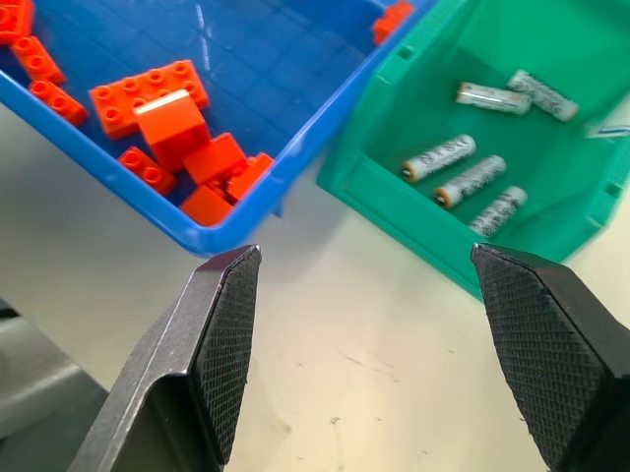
measured depth of the stacked bricks seen at (188, 129): 0.202 metres
point (309, 186) depth estimate: 0.236 metres
point (193, 404) depth estimate: 0.060 metres
nearest to cam (point (317, 201)|point (247, 362)): point (247, 362)
point (601, 171) distance from viewpoint: 0.186 metres
